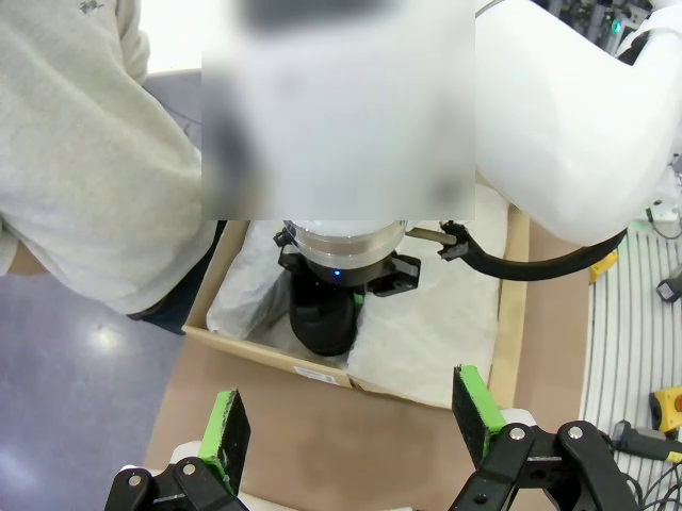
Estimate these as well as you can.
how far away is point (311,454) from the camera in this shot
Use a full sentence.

The estimated depth of point (311,454) from the camera is 18.8 inches.

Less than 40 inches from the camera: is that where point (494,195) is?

Yes.

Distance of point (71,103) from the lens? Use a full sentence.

Point (71,103) sits 14.0 inches from the camera.

